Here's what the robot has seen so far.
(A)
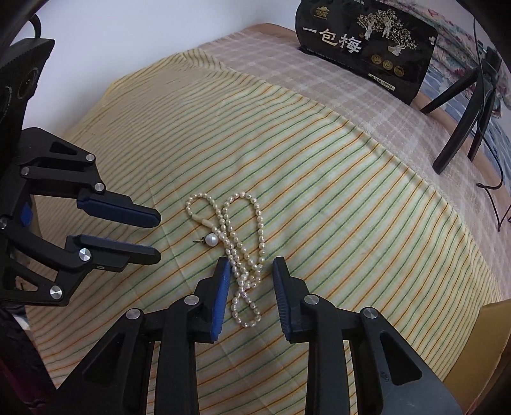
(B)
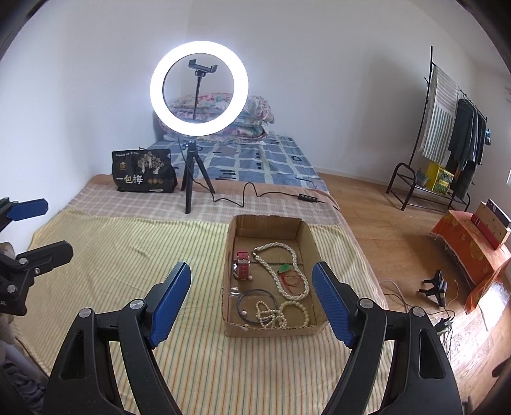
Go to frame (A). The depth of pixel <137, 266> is 12.5 centimeters.
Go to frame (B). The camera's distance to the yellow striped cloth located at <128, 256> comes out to 37.5 centimeters.
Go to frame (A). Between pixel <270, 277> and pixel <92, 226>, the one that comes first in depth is pixel <270, 277>.
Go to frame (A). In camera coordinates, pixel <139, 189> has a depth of 15.2 centimeters.
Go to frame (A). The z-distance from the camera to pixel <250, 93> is 19.4 centimeters.
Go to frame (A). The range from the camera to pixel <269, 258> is 12.2 centimeters.
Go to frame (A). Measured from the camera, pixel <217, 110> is 18.5 centimeters away.
